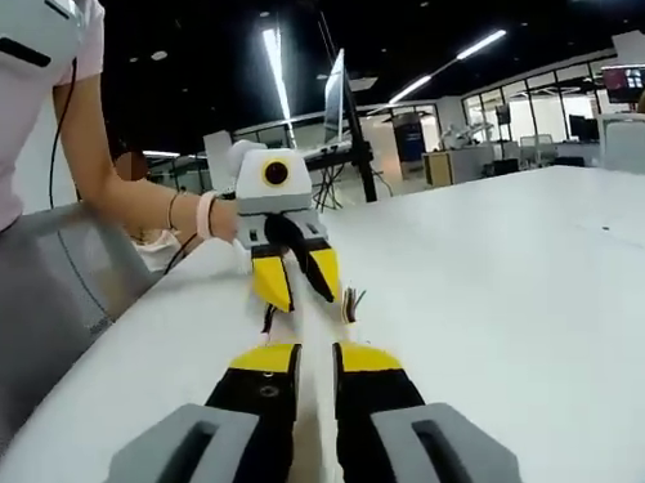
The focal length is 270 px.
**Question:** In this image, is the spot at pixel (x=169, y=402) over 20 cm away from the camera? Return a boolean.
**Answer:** false

